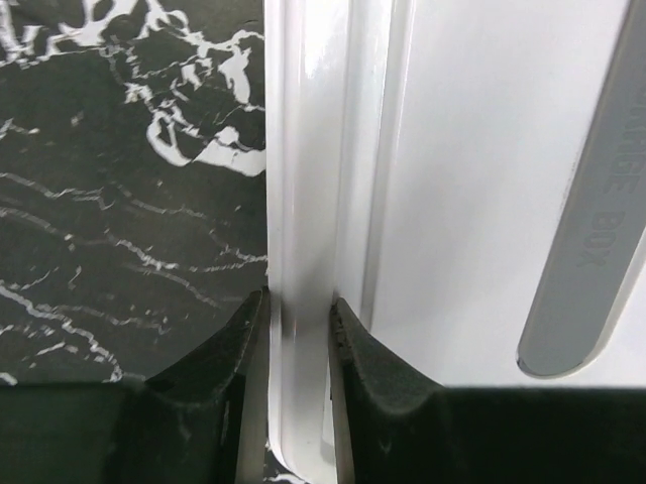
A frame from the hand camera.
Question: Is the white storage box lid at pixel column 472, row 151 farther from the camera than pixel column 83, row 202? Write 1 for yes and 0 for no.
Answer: 0

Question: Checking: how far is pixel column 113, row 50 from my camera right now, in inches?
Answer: 6.1 in

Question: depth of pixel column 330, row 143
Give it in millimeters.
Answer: 124 mm

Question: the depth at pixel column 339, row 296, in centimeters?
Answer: 14.3 cm

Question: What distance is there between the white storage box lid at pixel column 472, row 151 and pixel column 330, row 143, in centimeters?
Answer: 4.6 cm

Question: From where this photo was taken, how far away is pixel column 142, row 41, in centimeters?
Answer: 15.2 cm

